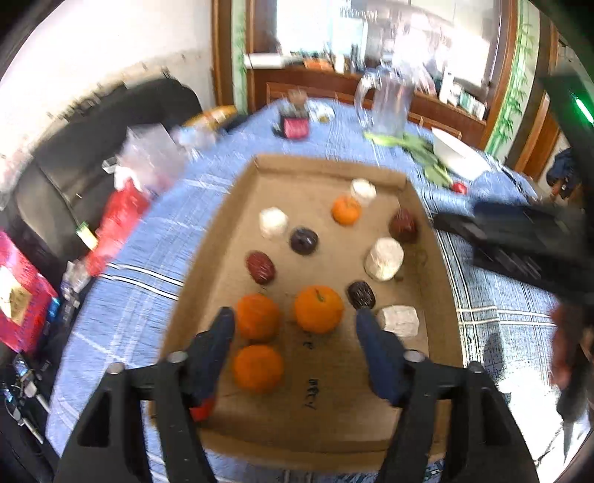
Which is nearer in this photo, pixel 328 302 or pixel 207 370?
pixel 207 370

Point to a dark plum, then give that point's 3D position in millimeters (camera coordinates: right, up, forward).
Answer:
(303, 240), at (7, 8, 201)

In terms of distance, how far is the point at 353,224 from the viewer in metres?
0.24

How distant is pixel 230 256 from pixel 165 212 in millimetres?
110

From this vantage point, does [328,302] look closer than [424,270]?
Yes

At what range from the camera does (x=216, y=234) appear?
196 millimetres

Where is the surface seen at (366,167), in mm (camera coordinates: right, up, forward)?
(89, 104, 264)

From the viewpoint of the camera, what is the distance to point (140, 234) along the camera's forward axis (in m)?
0.21

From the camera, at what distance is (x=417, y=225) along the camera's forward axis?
22.7cm

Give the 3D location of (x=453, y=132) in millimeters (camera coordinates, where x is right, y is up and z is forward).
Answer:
(696, 520, 733)

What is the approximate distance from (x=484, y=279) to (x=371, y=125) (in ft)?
1.22

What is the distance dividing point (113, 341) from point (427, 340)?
0.885 ft

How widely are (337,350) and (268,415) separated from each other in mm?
70

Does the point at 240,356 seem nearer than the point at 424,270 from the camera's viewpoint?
Yes

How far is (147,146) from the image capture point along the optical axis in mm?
511

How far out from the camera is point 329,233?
0.23 metres

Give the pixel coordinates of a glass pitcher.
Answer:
[390, 100]

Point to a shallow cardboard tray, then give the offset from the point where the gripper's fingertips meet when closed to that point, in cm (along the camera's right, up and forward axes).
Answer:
[208,260], offset (-7.4, 2.6, 5.3)

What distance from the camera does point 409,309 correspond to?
0.16 metres

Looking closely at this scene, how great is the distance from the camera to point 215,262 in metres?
0.19
